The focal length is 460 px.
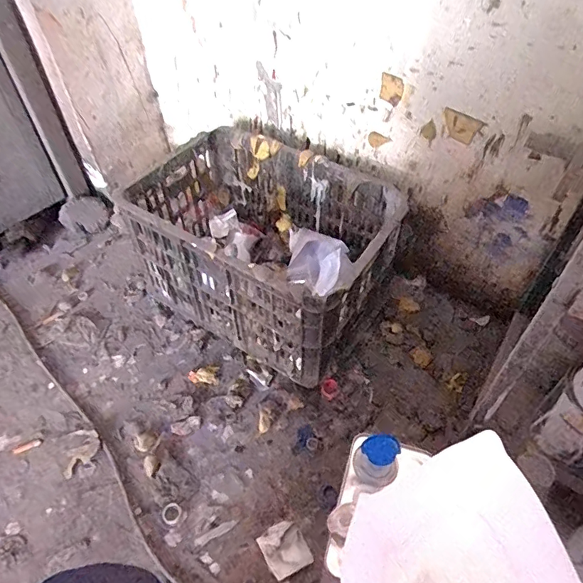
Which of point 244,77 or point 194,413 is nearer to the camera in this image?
point 194,413

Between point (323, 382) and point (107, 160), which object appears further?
point (107, 160)

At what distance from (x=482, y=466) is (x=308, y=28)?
2.740ft

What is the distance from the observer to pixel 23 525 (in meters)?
0.723

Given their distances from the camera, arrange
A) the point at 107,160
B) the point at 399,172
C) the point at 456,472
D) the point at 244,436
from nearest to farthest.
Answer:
the point at 456,472 < the point at 244,436 < the point at 399,172 < the point at 107,160

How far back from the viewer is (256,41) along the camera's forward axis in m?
0.911

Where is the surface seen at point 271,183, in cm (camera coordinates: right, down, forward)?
(-4.5, -24.8, 104.1)

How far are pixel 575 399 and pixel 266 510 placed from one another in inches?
19.52

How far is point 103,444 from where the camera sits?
31.75 inches

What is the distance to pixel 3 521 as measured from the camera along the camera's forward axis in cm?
72.7

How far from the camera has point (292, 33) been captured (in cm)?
86.8

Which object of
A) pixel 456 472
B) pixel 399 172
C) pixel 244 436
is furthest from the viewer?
pixel 399 172

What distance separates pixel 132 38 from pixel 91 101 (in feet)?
0.590

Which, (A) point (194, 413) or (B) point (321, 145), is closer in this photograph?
(A) point (194, 413)

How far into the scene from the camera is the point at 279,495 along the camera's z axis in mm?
770

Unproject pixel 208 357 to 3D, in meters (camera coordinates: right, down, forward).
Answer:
(-0.169, 0.136, 0.930)

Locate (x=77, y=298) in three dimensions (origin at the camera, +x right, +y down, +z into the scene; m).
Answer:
(-0.485, 0.017, 1.031)

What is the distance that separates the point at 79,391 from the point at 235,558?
0.429 metres

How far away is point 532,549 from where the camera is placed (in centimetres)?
23.3

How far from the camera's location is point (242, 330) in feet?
2.941

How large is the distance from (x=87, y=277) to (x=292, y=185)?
0.526 metres

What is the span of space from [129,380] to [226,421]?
21.3 centimetres

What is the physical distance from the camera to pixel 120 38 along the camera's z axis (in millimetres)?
1025
